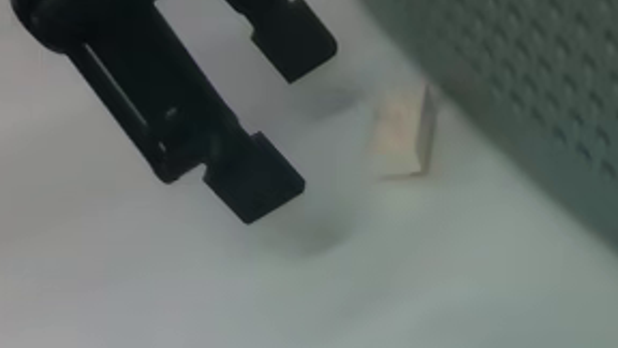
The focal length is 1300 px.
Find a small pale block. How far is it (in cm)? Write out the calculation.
Pixel: (406, 112)
Edges: (374, 131), (434, 131)
Apparent size = 434 - 374 = 60 px
Physical size ~ 1.8 cm
Distance = focal length * physical size / apparent size = 1300 * 1.8 / 60 = 39.0 cm
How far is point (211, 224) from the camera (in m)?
0.396
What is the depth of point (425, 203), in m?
0.380
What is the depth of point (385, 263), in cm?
36.7
